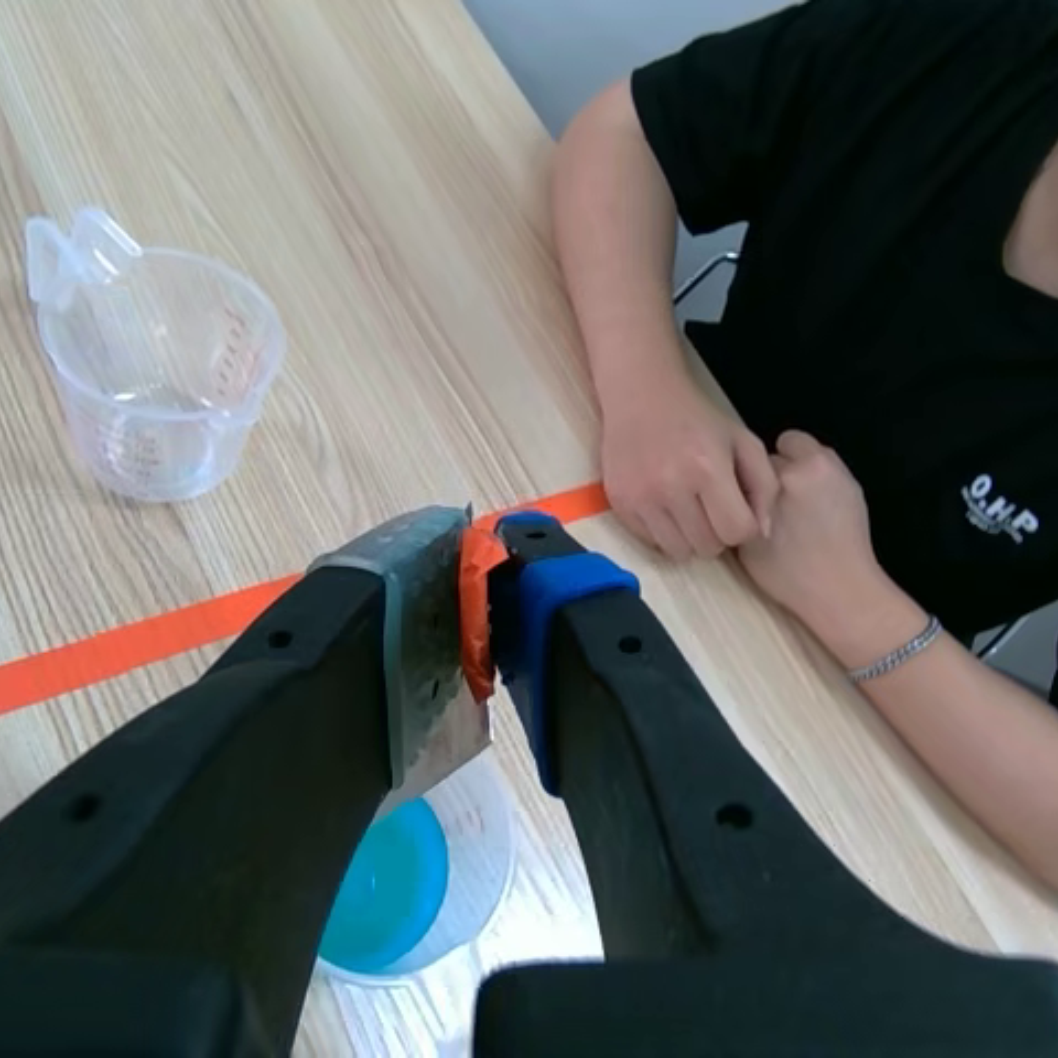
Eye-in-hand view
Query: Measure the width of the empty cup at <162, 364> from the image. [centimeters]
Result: 9.1 centimeters.
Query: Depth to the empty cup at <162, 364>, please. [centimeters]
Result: 42.1 centimeters.
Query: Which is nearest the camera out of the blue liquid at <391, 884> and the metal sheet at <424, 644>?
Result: The metal sheet.
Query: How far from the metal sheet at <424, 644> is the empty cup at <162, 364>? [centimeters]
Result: 36.8 centimeters.
